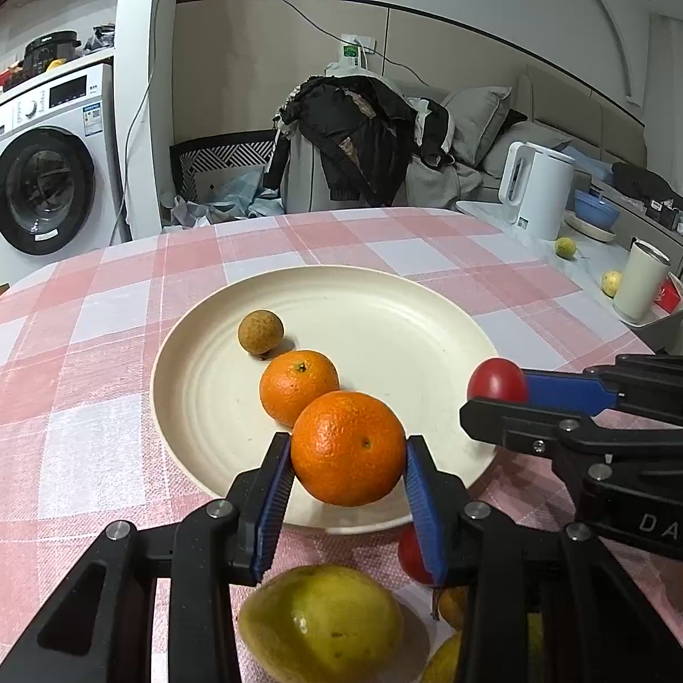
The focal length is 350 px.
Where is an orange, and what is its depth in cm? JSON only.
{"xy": [346, 436], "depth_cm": 10.0}
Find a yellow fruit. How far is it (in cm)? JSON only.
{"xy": [322, 626], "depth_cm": 7.1}
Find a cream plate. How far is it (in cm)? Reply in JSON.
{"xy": [403, 344], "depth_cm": 22.9}
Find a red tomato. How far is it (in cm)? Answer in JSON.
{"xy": [497, 377], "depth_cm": 13.6}
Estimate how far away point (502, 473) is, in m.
0.163
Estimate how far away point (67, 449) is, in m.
0.146
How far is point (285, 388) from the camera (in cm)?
15.8
